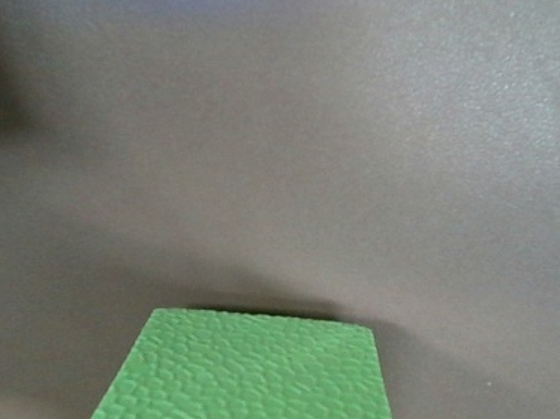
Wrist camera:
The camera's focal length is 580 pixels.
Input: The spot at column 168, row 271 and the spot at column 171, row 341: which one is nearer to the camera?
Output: the spot at column 171, row 341
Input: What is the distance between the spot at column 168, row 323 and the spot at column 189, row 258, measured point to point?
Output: 2.5 cm
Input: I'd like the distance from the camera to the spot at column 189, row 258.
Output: 17.2 cm
